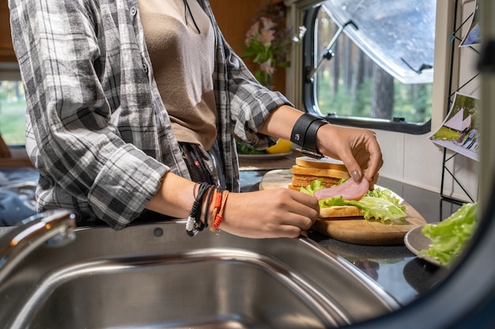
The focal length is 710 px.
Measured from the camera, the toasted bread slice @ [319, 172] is 1.41 m away.
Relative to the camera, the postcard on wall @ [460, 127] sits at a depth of 1.19 m.
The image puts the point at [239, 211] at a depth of 1.11 m.
